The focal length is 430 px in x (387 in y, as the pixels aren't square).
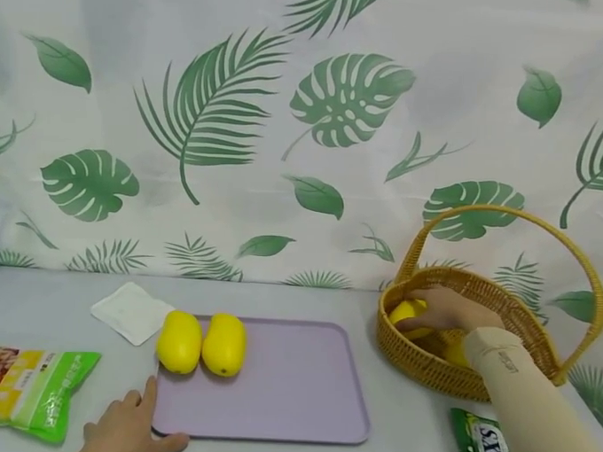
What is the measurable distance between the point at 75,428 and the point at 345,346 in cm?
41.6

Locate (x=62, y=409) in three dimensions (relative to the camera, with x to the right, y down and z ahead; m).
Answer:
(-0.314, 0.270, 0.520)

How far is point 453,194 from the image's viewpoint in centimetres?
68.0

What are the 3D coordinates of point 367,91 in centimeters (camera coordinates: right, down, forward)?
(8.0, -18.5, 55.5)

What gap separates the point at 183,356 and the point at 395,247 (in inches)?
15.88

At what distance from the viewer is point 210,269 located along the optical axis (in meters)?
0.786

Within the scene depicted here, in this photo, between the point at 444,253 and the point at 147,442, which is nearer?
the point at 147,442

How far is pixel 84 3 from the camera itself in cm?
45.9

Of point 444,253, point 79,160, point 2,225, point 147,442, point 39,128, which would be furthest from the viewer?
point 444,253

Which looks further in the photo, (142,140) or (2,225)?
(2,225)

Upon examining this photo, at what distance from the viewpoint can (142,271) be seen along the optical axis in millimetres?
770

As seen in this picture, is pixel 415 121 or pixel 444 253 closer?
pixel 415 121

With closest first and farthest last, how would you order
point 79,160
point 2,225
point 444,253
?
point 79,160, point 2,225, point 444,253

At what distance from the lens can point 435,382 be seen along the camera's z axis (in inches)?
26.24

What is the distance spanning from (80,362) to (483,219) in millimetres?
654

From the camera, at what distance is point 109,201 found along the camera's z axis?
0.658 m

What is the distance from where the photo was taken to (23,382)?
52.0 cm

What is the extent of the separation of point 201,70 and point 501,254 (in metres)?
0.604

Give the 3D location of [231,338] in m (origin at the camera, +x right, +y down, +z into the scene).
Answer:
(-0.107, 0.189, 0.638)

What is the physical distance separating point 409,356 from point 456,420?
10.8cm

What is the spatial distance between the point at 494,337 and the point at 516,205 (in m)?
0.245

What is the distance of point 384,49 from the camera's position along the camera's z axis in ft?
1.730

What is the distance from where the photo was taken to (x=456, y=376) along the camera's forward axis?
0.648 metres
